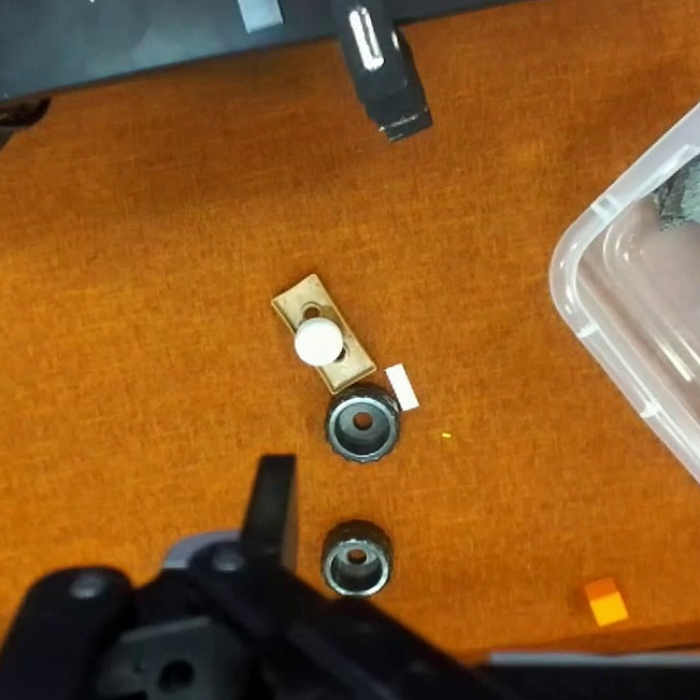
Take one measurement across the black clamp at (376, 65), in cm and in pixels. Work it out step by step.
True span: about 2.1 cm
Edges: (350, 75), (409, 53)
Span in the image = sqrt((409 - 350)^2 + (75 - 53)^2) = 63 px
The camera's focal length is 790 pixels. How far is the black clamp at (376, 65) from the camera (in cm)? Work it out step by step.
Distance = focal length * true span / span in the image = 790 * 2.1 / 63 = 26.3 cm
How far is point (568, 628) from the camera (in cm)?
69.2
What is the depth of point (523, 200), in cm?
58.9
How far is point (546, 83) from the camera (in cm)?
56.9
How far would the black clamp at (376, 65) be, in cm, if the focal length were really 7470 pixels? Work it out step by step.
Distance = focal length * true span / span in the image = 7470 * 2.1 / 63 = 249.0 cm
